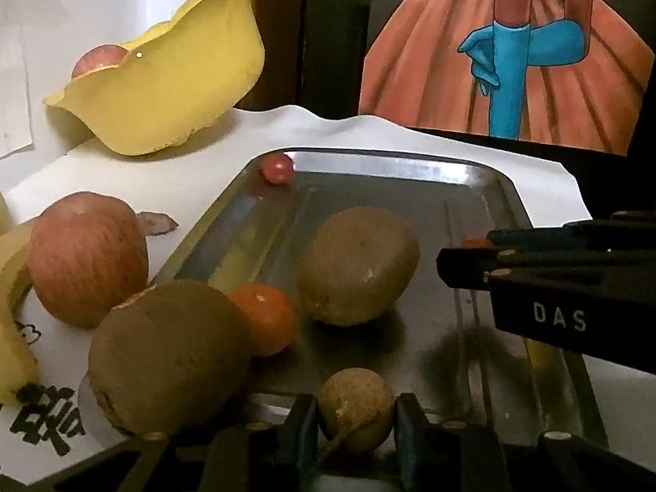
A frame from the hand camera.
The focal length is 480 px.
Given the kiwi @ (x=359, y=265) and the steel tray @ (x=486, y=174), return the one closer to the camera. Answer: The kiwi.
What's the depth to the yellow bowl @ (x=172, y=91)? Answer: About 32 centimetres from the camera.
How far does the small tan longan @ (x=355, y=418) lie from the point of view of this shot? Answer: The depth is 14 centimetres.
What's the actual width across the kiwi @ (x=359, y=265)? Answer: About 5 centimetres across.
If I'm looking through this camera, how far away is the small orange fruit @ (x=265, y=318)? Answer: The small orange fruit @ (x=265, y=318) sits about 19 centimetres away.
